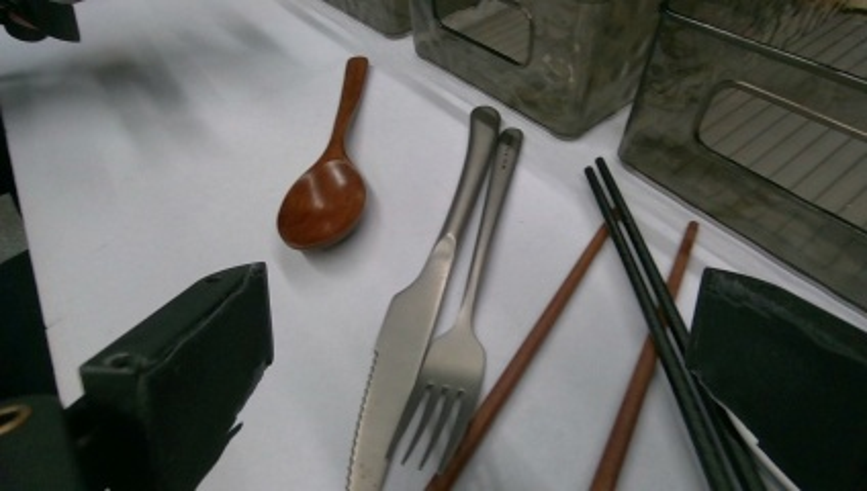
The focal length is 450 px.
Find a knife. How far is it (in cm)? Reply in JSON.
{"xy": [414, 307], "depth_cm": 18.5}
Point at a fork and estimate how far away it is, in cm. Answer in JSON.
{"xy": [450, 379], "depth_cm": 16.4}
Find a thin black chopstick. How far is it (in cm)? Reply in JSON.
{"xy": [735, 451], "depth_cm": 13.8}
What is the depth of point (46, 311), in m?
0.20
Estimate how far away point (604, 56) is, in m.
0.21
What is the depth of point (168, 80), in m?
0.34
